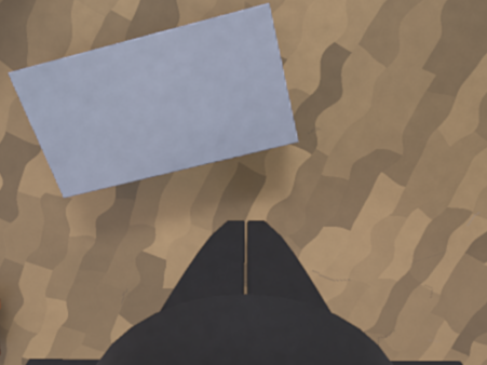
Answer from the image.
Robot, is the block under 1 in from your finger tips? No.
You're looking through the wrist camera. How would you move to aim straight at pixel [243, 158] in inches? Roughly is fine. Left: 0 in; up: 1 in.
